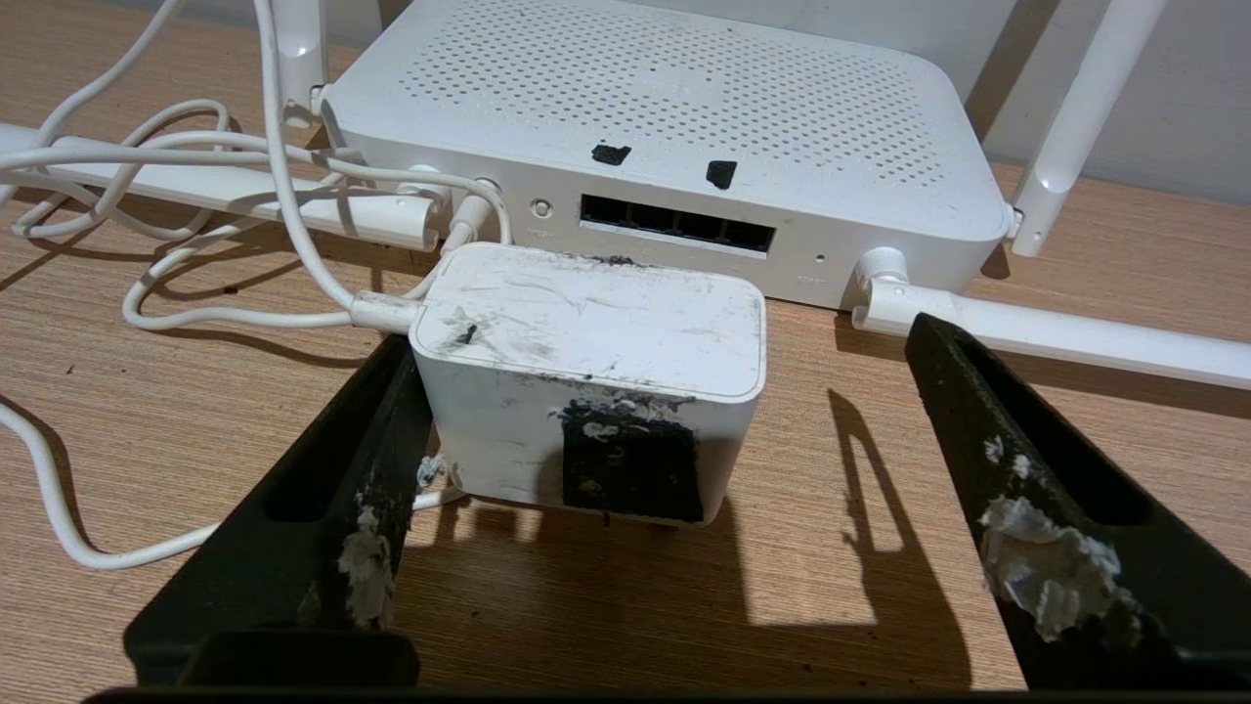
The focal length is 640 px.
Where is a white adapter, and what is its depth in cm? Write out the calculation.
Location: (588, 353)
Edges: (416, 357), (754, 406)
Apparent size = sqrt((754 - 416)**2 + (406 - 357)**2) = 342 px
Actual size ~ 5.0 cm
Distance = focal length * actual size / apparent size = 640 * 5.0 / 342 = 9.4 cm
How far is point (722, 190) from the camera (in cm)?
16.9
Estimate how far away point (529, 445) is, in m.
0.106
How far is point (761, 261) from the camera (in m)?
0.185
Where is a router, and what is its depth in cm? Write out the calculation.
Location: (688, 140)
Edges: (334, 83), (1008, 205)
Apparent size = sqrt((1008 - 334)**2 + (205 - 83)**2) = 685 px
Actual size ~ 19.9 cm
Distance = focal length * actual size / apparent size = 640 * 19.9 / 685 = 18.6 cm
